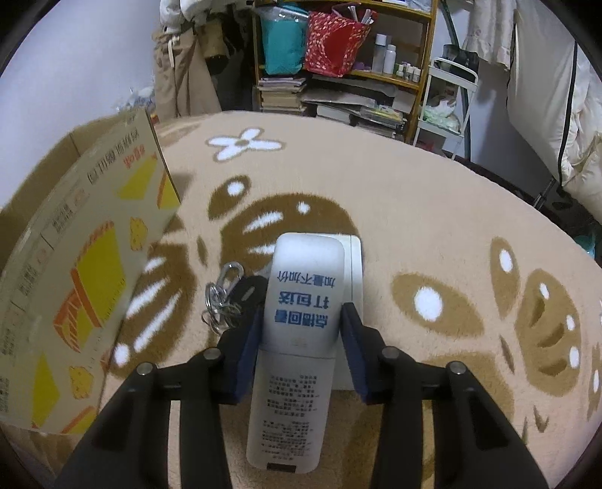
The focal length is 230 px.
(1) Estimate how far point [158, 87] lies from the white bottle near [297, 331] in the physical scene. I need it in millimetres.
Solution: 1121 millimetres
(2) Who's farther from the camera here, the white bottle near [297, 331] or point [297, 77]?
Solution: point [297, 77]
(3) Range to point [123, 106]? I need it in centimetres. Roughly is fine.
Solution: 66 centimetres
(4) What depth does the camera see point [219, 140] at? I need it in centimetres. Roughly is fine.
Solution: 29 centimetres
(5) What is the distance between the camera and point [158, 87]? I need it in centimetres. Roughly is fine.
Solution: 68 centimetres
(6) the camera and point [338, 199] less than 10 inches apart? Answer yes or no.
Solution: yes
